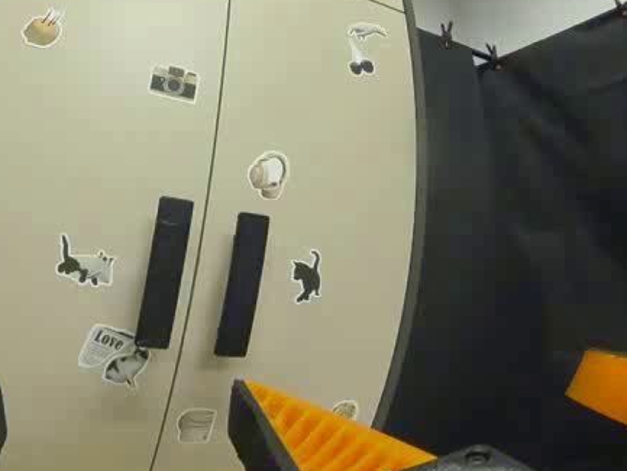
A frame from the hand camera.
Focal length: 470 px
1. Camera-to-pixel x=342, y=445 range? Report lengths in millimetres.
around 119 millimetres
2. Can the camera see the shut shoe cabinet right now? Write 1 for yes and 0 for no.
1
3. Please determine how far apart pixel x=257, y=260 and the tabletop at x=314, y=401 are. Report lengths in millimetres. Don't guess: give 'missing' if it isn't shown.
missing
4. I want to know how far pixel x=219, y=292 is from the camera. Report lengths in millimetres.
around 427 millimetres
